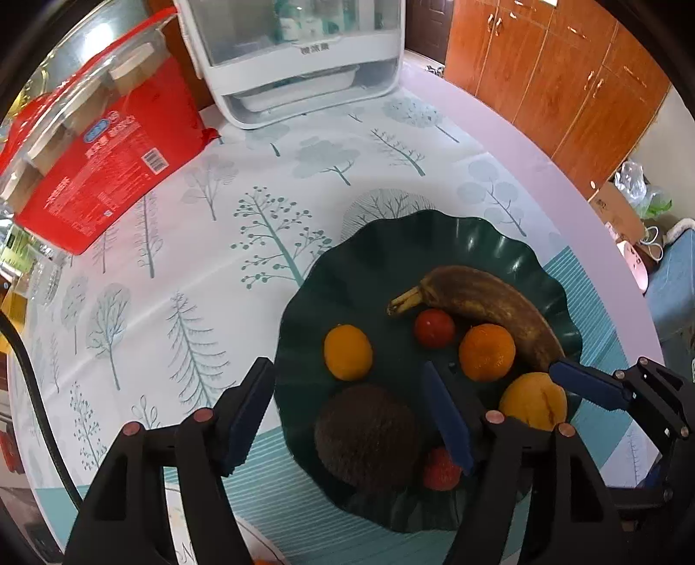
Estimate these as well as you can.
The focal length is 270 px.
Estimate depth: the spot at pixel (454, 150). I need it in centimetres. 26.3 cm
Is the separation between the spot at pixel (243, 207) and the camera under 20 cm? (Y/N) N
How much distance separates the camera from the spot at pixel (273, 153), in centimetres? 27.2 cm
Find the depth of the spot at pixel (527, 359). I need it in centimetres. 15.8 cm
Which one is more in the foreground, the spot at pixel (245, 509) or the spot at pixel (393, 100)? The spot at pixel (245, 509)
How far from the spot at pixel (393, 100) is the spot at pixel (273, 153), in centimetres? 19.3 cm
Range to the spot at pixel (243, 134), in centimetres? 29.3 cm
